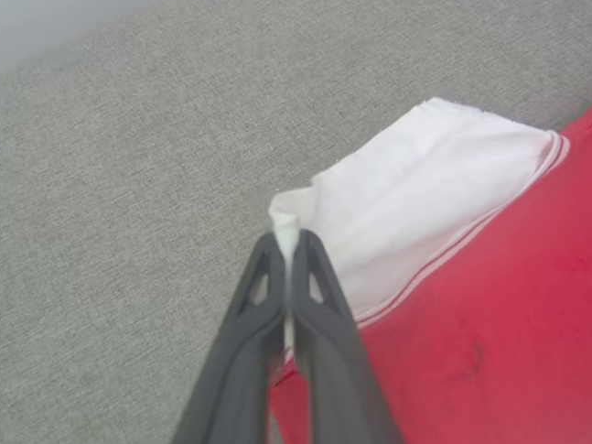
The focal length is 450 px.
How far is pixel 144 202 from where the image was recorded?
9.99 inches

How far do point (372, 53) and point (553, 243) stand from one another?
16.0 centimetres

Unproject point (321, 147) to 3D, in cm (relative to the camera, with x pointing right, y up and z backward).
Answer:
(1.5, 4.4, -26.3)

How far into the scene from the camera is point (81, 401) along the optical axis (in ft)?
0.69

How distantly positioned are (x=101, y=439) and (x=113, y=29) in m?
0.27

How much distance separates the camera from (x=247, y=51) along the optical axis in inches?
11.82

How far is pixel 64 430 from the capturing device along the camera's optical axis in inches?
8.16

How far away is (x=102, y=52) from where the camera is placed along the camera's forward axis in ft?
1.03

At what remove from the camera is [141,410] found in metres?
0.21

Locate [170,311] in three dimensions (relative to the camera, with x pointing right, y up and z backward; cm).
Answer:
(-6.3, -4.5, -22.8)

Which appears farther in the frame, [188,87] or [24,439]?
[188,87]

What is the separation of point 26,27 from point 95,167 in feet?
1.00

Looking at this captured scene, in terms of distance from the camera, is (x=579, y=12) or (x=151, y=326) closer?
(x=151, y=326)

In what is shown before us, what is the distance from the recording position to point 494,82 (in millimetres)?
278

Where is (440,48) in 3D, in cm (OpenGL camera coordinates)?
(9.5, 11.5, -29.1)

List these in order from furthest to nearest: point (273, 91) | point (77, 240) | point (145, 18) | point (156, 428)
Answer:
point (145, 18) → point (273, 91) → point (77, 240) → point (156, 428)

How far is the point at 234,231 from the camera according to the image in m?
0.24

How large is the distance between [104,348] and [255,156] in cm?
12.9

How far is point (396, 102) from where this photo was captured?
27.4cm

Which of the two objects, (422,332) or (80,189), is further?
(80,189)

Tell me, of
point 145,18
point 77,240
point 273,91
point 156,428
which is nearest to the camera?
point 156,428

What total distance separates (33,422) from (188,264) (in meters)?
0.10

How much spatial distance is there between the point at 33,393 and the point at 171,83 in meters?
0.19
